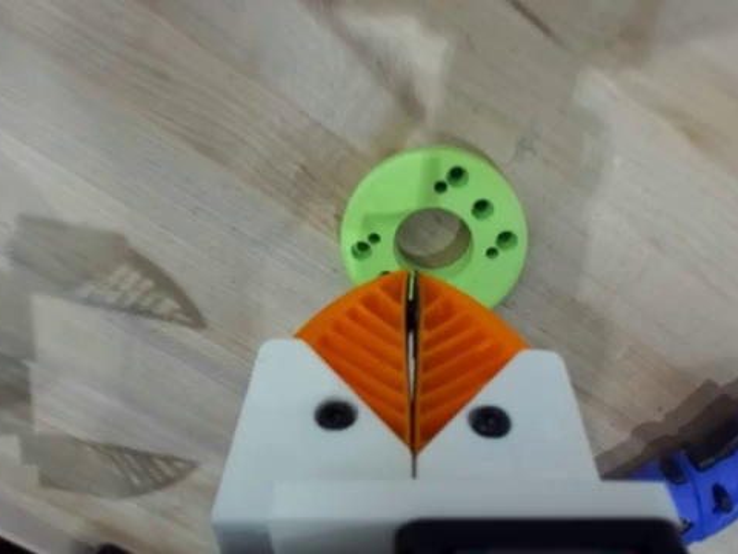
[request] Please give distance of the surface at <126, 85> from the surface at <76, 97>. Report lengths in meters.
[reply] It's about 0.026 m.
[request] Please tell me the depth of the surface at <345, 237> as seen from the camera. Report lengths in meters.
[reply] Depth: 0.263 m.
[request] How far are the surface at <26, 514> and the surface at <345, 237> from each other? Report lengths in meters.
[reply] It's about 0.300 m.
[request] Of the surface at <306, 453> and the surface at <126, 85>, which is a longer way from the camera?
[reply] My answer is the surface at <126, 85>.
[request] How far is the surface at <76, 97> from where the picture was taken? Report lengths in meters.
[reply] That's 0.269 m.
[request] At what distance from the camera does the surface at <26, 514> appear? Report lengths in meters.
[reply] The camera is 0.384 m from the surface at <26, 514>.
